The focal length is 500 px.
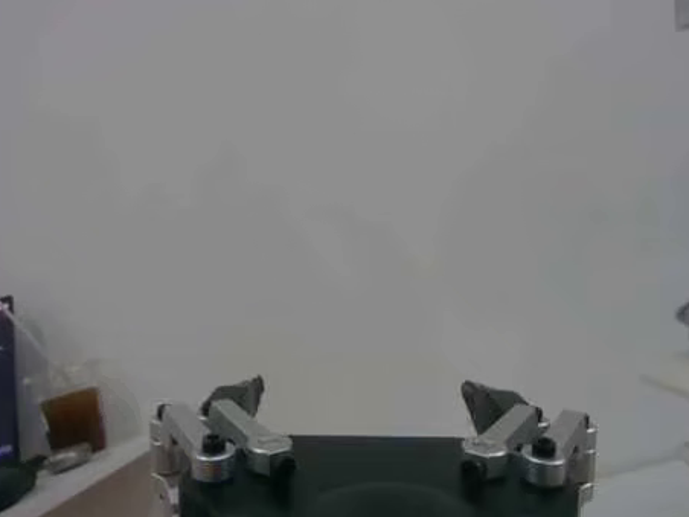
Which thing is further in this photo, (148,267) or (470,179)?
(148,267)

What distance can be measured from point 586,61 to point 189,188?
580 mm

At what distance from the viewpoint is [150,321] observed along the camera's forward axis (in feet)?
2.477

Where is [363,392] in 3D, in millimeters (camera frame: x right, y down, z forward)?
(27, 186, 694)

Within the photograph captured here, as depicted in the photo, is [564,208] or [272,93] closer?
[564,208]

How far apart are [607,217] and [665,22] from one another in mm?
266

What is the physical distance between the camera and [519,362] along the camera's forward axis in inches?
26.10

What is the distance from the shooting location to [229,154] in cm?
74.4

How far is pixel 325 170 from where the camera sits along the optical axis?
719mm

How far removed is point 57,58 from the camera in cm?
79.5

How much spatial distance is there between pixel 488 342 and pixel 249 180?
1.334 ft

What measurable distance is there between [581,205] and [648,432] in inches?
11.87

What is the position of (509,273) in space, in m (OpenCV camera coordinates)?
(0.221, 0.021, 0.672)

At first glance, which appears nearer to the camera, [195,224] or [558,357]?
[558,357]

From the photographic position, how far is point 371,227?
705 millimetres

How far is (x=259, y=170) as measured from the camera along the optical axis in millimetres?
735

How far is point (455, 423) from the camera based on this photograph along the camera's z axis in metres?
0.671

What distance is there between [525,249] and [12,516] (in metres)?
0.647

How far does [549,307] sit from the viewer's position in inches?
26.04

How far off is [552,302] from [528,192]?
5.87 inches

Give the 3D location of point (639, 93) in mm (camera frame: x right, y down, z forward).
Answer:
(388, -216, 662)
